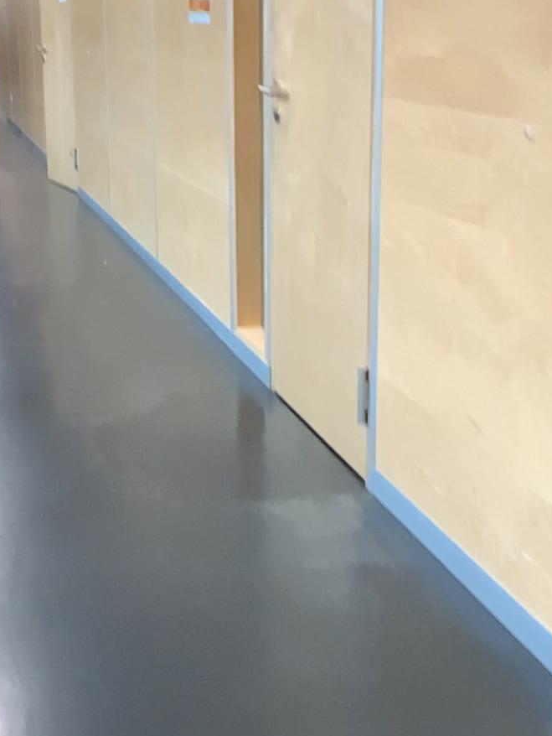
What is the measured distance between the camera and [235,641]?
286 centimetres

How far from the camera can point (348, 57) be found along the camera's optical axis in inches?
144

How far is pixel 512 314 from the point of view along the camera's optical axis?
9.22 ft

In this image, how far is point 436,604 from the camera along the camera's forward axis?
10.1 ft

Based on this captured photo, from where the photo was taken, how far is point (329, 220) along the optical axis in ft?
13.0

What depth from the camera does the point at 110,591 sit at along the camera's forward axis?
310 centimetres

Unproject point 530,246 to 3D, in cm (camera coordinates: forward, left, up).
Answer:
(270, -50, 24)

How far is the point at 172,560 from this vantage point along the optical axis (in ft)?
10.8

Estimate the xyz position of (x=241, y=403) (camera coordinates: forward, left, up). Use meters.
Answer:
(4.65, 0.12, -0.12)

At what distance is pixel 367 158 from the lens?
359cm

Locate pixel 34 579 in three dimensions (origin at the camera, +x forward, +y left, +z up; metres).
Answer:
(3.15, 0.57, -0.50)

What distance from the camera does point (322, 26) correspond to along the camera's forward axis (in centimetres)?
392
